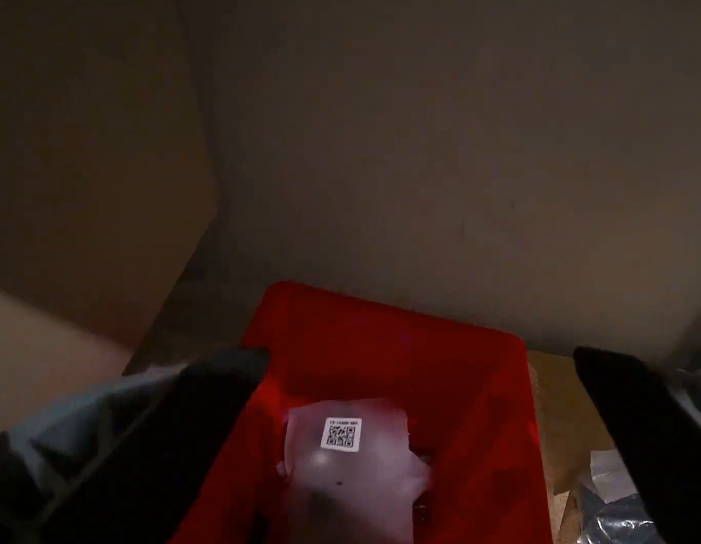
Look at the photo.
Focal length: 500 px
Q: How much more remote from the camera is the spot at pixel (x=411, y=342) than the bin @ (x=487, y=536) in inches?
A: 1.8 inches.
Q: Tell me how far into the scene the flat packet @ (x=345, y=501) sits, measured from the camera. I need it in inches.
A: 6.7 inches.
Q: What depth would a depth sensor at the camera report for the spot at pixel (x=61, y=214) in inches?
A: 6.6 inches.
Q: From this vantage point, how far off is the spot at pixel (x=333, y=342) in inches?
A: 8.1 inches.
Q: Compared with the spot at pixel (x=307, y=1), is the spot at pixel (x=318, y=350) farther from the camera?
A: Nope.
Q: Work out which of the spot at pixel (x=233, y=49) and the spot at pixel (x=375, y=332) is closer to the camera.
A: The spot at pixel (x=375, y=332).
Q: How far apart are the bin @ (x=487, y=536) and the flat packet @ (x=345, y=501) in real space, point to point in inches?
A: 1.9 inches.
